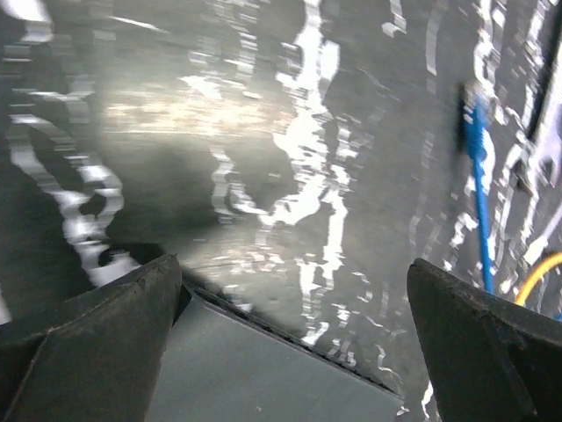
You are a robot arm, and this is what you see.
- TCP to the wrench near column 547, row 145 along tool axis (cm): 12.8
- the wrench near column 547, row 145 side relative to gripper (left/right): right
